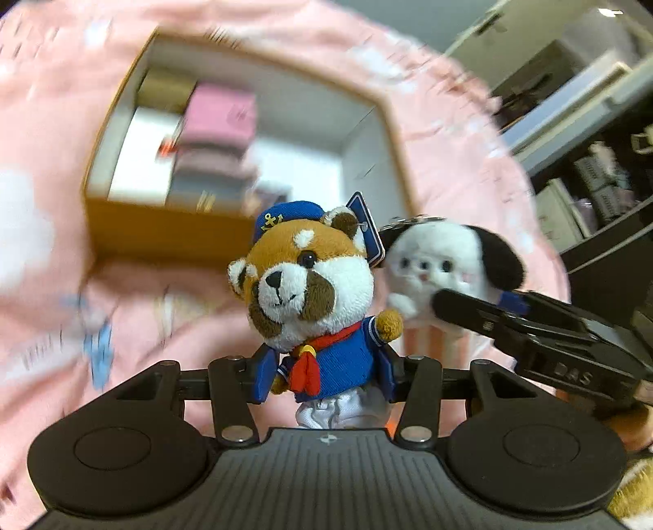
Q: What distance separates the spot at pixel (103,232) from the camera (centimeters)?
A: 17.2 cm
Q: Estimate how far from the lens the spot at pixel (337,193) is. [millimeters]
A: 387 mm
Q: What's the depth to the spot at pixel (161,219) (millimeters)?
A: 172 mm
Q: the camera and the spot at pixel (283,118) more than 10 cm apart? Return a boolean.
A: True
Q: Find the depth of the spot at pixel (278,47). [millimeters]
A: 432 mm
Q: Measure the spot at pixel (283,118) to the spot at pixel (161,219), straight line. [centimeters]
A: 25.4 cm
